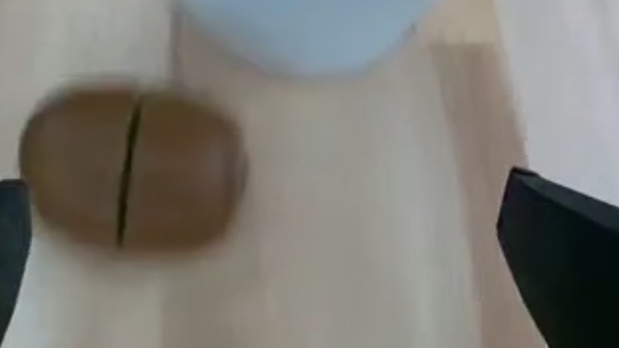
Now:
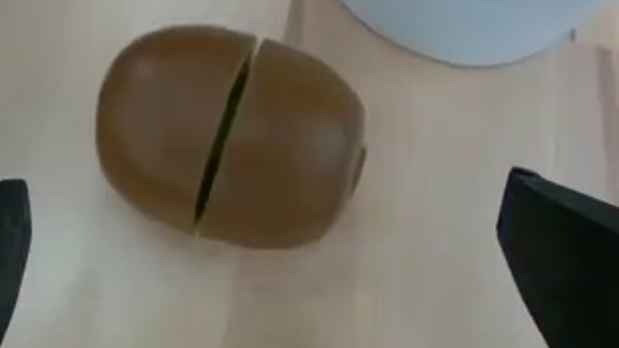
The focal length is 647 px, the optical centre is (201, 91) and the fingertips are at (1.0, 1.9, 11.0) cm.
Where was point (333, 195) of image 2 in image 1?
[226, 201]
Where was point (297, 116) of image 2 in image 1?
[190, 145]
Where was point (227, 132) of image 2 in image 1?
[131, 166]
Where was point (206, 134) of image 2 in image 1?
[114, 171]
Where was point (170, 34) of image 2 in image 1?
[67, 98]
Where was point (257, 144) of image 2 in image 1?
[161, 171]
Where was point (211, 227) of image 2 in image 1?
[132, 241]
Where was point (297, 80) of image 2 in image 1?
[181, 119]
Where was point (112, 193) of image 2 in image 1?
[45, 225]
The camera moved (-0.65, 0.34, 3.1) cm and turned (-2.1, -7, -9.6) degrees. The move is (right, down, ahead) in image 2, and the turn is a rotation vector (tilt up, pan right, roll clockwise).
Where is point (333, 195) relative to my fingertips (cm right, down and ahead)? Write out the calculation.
Same point in image 1: (226, 201)
Lens distortion: small
With the camera's turn undone = (226, 201) rotated by (2.1, 7, 9.6) degrees = (288, 187)
Disparity in x = 288 − 333 = -45 px
Pixels from centre = 288 − 201 = 87 px
Depth = (focal length × move right − pixels from centre × move ahead) ÷ disparity = (647 × (-0.65) − 87 × 3.1) ÷ (-45) = (-420.55 − 269.7) ÷ (-45) = -690.25 ÷ (-45) = 15.3 cm
Right of the camera = (x − centre x) × depth ÷ focal length = (333 − 201) × 15.3 ÷ 647 = 3.1 cm
Down from the camera = (y − centre y) × depth ÷ focal length = (195 − 91) × 15.3 ÷ 647 = 2.5 cm
From the fingertips = (right, down, depth) − fingertips = (3.1, 2.5, 15.3) − (1.0, 1.9, 11.0) = (2.1, 0.6, 4.3) cm
Between the fingers? no
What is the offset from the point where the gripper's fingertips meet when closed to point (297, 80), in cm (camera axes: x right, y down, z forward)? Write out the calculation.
Same point in image 1: (181, 119)
Lens distortion: small
With the camera's turn undone = (181, 119) rotated by (2.1, 7, 9.6) degrees = (257, 98)
Disparity in x = 257 − 297 = -40 px
Pixels from centre = 257 − 201 = 56 px
Depth = (focal length × move right − pixels from centre × move ahead) ÷ disparity = (647 × (-0.65) − 56 × 3.1) ÷ (-40) = (-420.55 − 173.6) ÷ (-40) = -594.15 ÷ (-40) = 14.9 cm
Right of the camera = (x − centre x) × depth ÷ focal length = (297 − 201) × 14.9 ÷ 647 = 2.2 cm
Down from the camera = (y − centre y) × depth ÷ focal length = (80 − 91) × 14.9 ÷ 647 = -0.3 cm
From the fingertips = (right, down, depth) − fingertips = (2.2, -0.3, 14.9) − (1.0, 1.9, 11.0) = (1.2, -2.2, 3.9) cm
Between the fingers? no
